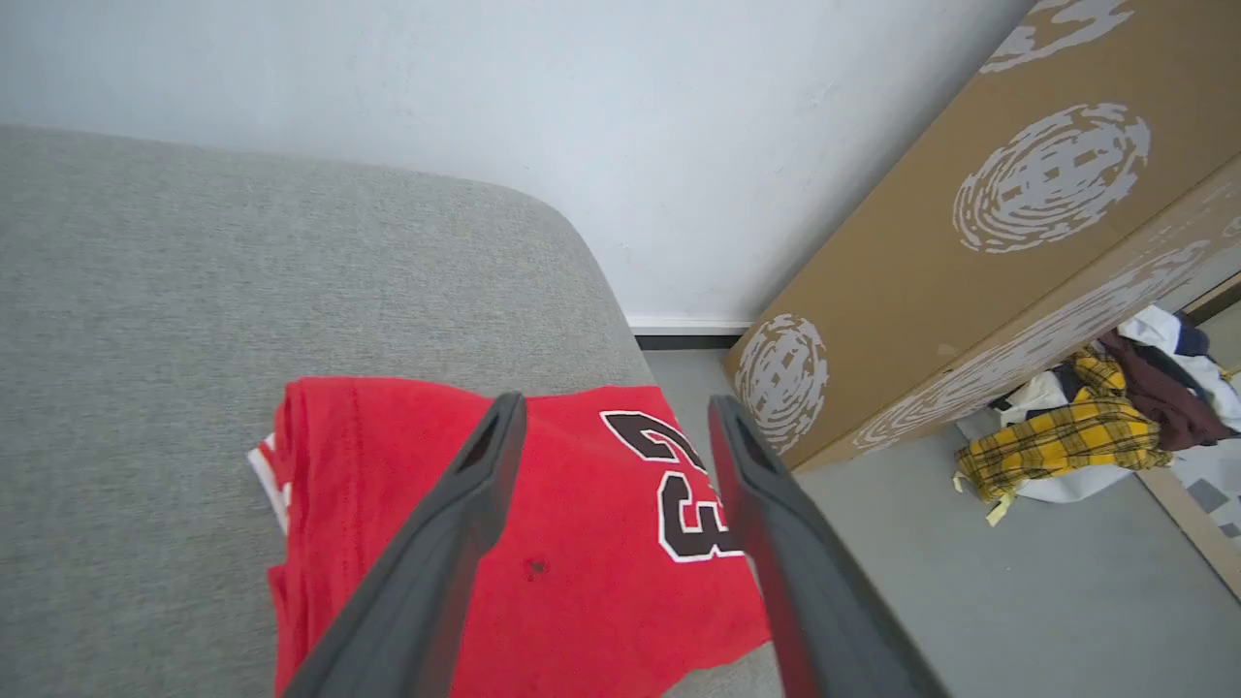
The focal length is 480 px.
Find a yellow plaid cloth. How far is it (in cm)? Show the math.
Position in the image: (1092, 432)
Edges: (982, 499), (1129, 403)
Span in the image = √((1129 - 982)² + (499 - 403)²) = 176 px
Physical span ≈ 25.0 cm
Distance from the camera = focal length · physical span / span in the image = 480 · 25.0 / 176 = 68.2 cm
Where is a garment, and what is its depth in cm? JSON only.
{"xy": [614, 602], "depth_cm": 18.3}
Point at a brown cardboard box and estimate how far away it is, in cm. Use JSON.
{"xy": [997, 234], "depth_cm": 50.1}
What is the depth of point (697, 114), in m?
0.530
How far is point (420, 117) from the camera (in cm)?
44.7
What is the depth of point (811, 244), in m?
0.783
